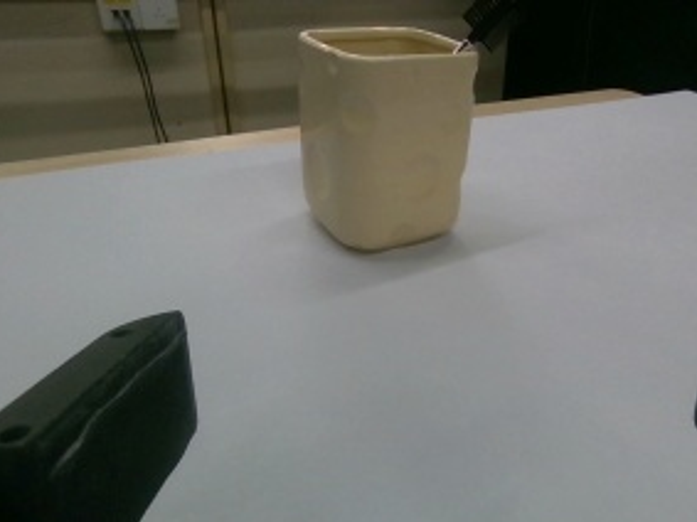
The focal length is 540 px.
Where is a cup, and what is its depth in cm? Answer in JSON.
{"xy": [385, 94], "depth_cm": 25.8}
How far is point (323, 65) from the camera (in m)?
0.264
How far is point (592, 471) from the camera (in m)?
0.197
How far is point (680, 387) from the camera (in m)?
0.235
